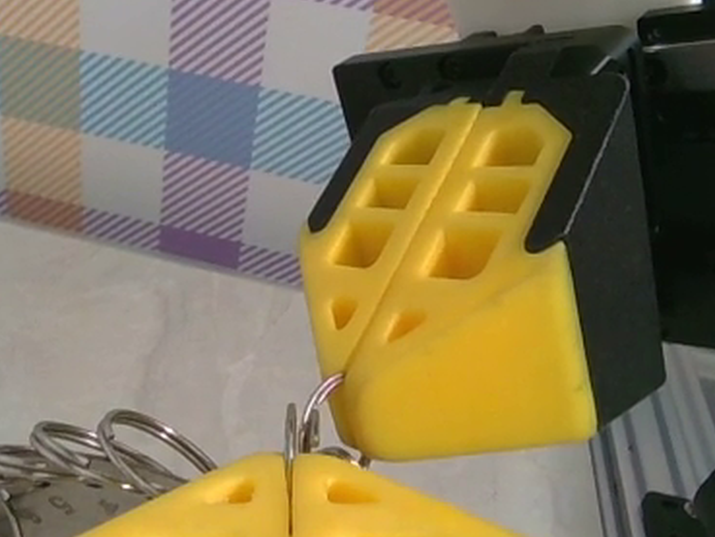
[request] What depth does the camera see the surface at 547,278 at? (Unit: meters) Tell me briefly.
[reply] 0.112 meters or so.
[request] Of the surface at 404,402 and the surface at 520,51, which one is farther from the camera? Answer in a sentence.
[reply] I'd go with the surface at 520,51.
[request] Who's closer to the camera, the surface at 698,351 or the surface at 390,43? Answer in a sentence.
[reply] The surface at 390,43 is closer.
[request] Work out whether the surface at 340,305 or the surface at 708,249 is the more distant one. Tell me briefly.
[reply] Looks like the surface at 708,249.
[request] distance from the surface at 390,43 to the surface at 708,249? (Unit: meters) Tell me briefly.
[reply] Just about 0.528 meters.
